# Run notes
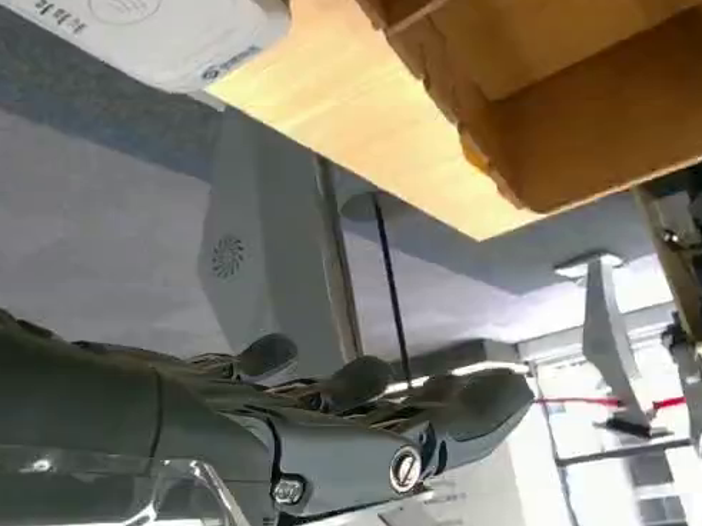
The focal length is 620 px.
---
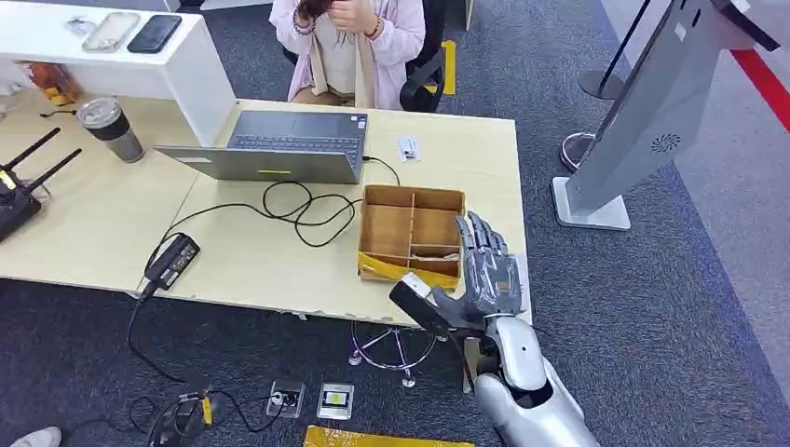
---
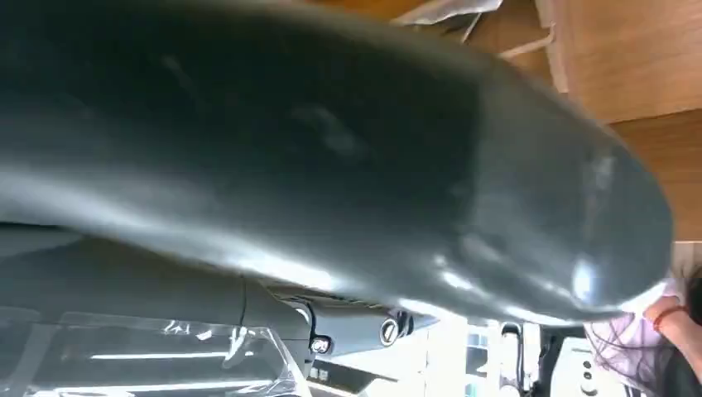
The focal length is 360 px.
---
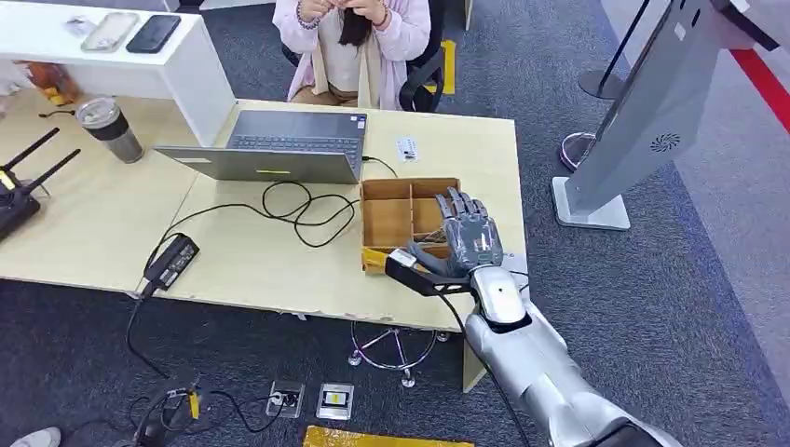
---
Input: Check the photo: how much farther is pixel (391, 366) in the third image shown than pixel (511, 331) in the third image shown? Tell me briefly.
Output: It's 333.1 centimeters deeper.
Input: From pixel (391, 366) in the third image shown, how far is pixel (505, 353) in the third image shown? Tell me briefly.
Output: 369.2 centimeters
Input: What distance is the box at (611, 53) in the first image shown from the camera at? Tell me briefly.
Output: The box at (611, 53) in the first image shown sits about 28.6 centimeters away.
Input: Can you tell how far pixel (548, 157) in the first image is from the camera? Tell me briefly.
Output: That's 28.9 centimeters.
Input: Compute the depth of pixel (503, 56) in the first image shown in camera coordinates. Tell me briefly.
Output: It's roughly 28.8 centimeters from the lens.
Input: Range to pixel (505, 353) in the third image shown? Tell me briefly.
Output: I'd say 159.4 centimeters.
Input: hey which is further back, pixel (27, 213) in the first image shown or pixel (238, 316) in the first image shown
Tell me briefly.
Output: It would be pixel (27, 213) in the first image shown.
